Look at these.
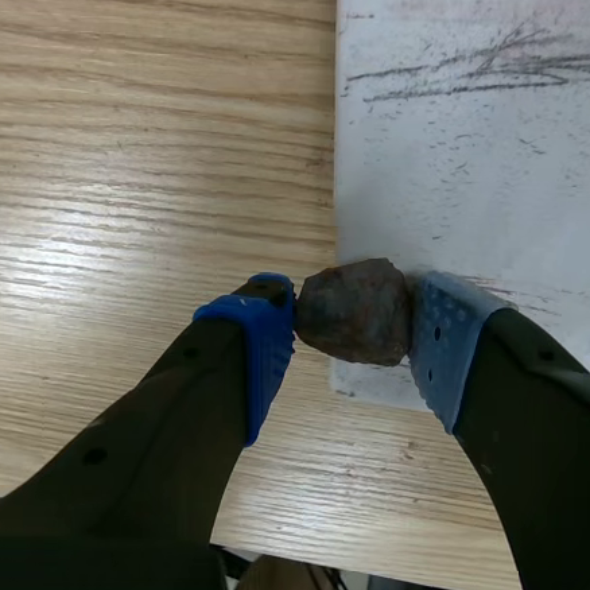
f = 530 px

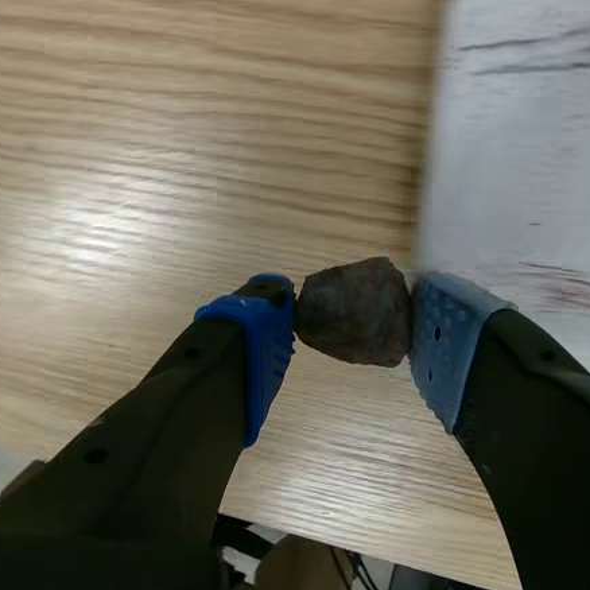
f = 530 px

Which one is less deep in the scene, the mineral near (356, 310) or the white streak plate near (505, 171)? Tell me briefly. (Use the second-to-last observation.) Pretty sure it's the white streak plate.
